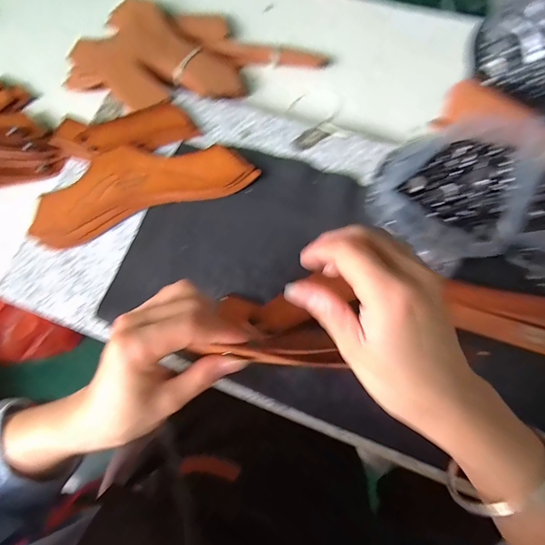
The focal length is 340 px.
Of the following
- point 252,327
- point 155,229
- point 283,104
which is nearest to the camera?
point 252,327

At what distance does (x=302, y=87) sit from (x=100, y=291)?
0.339 meters

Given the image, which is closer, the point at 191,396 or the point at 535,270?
the point at 191,396

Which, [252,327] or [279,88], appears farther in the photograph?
[279,88]

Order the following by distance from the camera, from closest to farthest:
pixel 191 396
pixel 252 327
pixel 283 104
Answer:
1. pixel 191 396
2. pixel 252 327
3. pixel 283 104

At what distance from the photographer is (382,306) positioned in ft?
0.555

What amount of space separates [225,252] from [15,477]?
247 mm

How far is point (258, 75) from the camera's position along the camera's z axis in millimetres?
439

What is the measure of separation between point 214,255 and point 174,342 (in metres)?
0.169

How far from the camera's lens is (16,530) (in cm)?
22.9

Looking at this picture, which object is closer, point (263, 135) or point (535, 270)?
point (535, 270)

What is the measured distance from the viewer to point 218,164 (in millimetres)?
360

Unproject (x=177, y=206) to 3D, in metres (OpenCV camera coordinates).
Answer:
(-0.102, -0.069, 0.356)

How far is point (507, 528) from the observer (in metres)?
0.216

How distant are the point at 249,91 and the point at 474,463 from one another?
429mm

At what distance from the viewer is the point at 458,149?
1.030 ft

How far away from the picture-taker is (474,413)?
180 millimetres

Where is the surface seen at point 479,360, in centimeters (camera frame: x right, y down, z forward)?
(17.7, 7.7, 30.4)

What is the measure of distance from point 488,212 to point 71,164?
0.423 metres

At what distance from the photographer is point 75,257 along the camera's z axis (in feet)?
1.129

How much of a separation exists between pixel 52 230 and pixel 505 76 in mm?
467

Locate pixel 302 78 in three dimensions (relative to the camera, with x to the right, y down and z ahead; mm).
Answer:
(34, -238, 437)

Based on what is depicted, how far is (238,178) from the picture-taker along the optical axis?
358 millimetres
